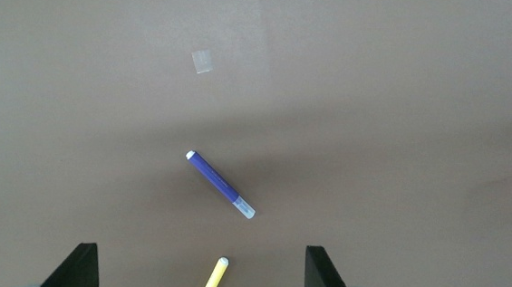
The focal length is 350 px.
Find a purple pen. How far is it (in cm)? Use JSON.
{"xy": [192, 157], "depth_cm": 50.6}
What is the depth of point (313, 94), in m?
0.496
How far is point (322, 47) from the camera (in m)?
0.486
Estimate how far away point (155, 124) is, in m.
0.505
